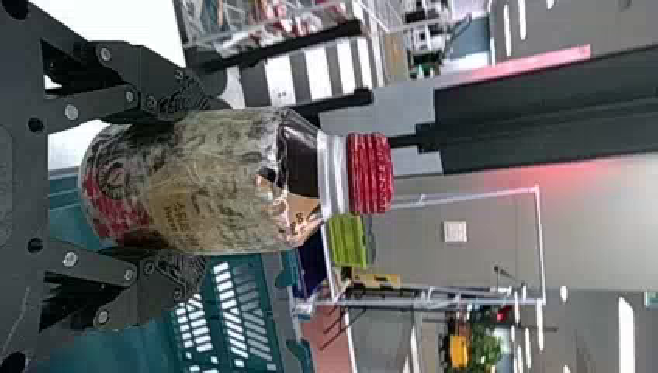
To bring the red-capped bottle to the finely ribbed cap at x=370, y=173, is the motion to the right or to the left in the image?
right
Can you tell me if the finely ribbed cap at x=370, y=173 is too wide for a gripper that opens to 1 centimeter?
yes
